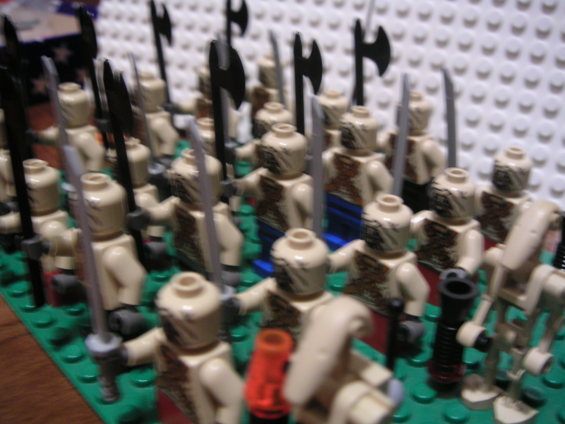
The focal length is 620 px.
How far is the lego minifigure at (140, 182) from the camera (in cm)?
15.8
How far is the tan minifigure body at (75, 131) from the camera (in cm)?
17.7
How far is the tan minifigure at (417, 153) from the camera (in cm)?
17.9
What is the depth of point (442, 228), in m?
0.135
